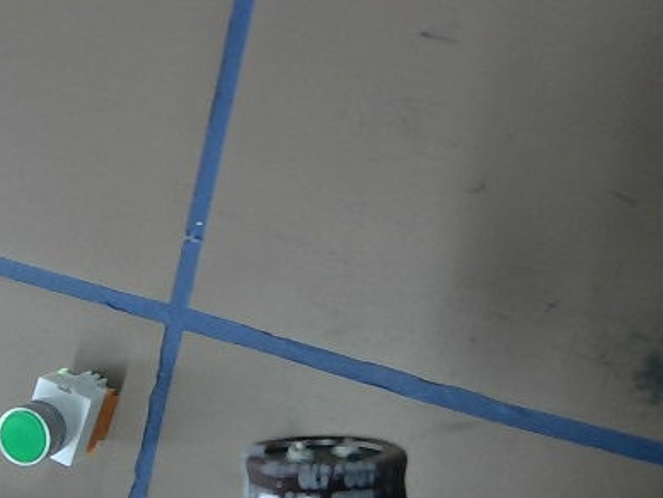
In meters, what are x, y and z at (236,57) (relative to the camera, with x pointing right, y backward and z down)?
(-0.046, -0.384, -0.092)

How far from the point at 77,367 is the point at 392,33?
23.1 centimetres

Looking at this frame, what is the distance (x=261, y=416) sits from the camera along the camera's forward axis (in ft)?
1.27

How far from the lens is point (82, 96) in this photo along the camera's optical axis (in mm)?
401

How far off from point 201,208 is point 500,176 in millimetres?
142

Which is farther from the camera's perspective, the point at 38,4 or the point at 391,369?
the point at 38,4

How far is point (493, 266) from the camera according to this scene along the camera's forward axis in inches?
14.29

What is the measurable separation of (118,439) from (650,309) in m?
0.26

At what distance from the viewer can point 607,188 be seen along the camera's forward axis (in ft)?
1.16

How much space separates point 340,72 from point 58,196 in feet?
0.52

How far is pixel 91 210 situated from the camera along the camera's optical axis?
402 millimetres

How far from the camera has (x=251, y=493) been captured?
13.5cm

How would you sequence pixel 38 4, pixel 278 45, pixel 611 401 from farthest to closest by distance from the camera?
1. pixel 38 4
2. pixel 278 45
3. pixel 611 401

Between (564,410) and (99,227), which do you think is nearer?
(564,410)

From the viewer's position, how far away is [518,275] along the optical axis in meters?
0.36

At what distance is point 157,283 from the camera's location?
396 mm

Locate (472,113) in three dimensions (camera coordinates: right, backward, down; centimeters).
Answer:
(6.2, -36.3, -6.0)

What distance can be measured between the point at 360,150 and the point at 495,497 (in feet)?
0.56

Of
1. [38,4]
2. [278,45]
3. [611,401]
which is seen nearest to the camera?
[611,401]

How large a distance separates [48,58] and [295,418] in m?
0.22

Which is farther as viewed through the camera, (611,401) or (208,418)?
(208,418)

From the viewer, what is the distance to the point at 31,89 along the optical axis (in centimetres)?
40.6

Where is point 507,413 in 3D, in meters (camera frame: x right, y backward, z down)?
(0.080, -0.363, 0.075)
